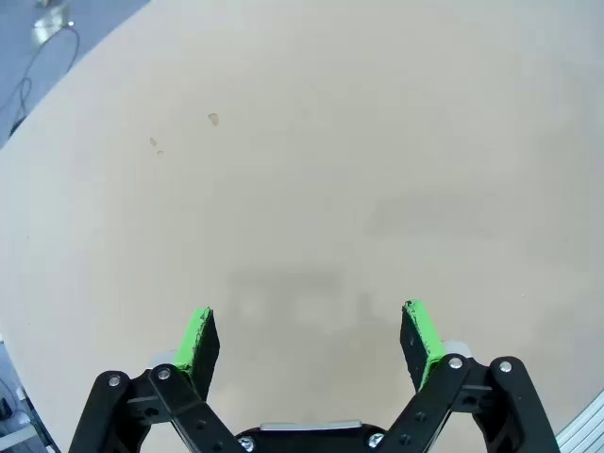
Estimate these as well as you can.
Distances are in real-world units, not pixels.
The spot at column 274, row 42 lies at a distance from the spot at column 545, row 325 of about 32.8cm.
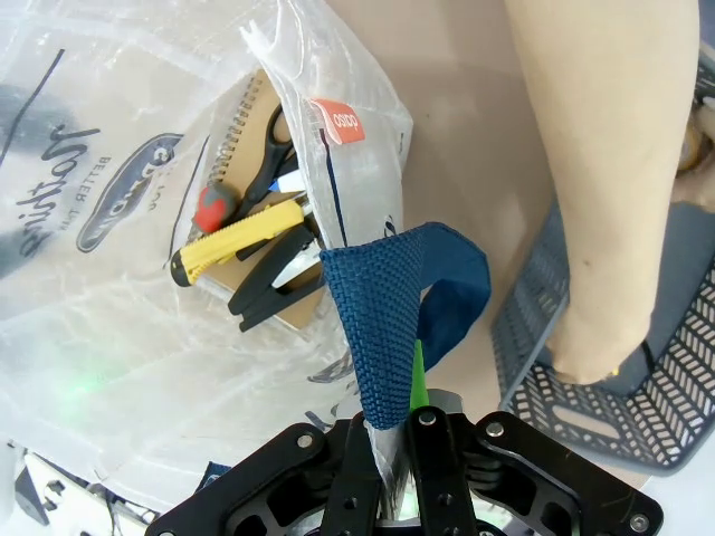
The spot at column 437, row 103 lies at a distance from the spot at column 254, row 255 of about 21.6cm.
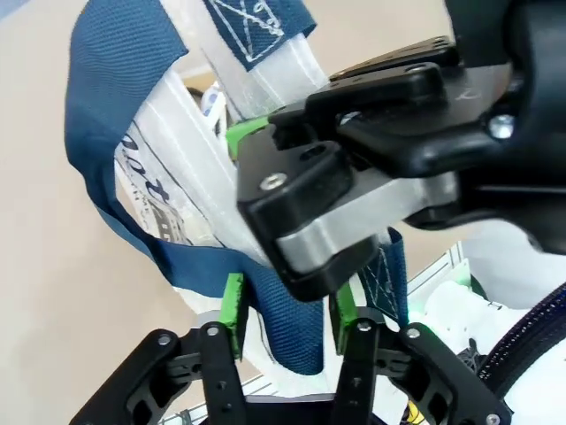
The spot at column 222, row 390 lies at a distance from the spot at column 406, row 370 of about 6.2cm.
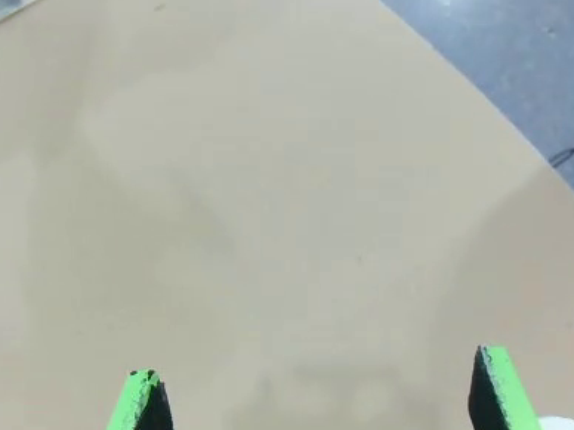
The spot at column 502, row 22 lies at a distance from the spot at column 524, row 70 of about 19.4cm.
